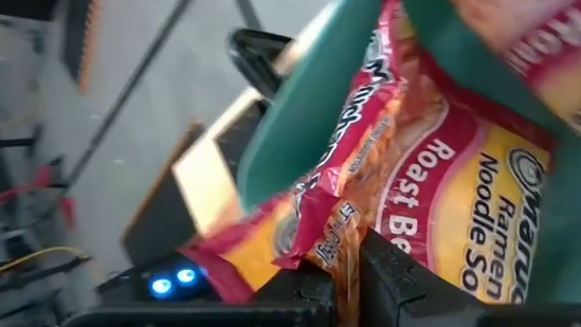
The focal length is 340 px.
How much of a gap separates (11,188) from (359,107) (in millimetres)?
4784

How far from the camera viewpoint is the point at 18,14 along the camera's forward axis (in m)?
2.58

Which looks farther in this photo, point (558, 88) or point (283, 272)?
point (558, 88)

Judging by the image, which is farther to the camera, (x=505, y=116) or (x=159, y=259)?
(x=159, y=259)

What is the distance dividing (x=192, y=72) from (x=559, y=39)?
1787mm

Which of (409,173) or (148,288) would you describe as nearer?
(409,173)

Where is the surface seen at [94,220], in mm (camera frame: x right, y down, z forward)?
(-1624, 477, 2922)

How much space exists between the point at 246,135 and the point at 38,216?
4633 mm

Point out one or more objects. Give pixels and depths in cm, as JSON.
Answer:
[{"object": "red packet", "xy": [394, 207], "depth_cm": 11.0}]

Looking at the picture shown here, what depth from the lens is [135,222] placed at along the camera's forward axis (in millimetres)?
2408

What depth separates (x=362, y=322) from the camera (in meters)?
0.08

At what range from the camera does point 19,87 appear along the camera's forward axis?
3.67 metres

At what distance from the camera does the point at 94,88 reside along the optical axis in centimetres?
253.0

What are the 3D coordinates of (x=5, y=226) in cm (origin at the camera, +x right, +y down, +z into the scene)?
(-292.5, 65.6, 366.1)

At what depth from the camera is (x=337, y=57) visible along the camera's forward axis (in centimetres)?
15.2

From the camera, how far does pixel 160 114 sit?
199.5 cm

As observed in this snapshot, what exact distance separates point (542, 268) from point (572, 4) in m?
0.13

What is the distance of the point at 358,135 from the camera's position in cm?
10.1
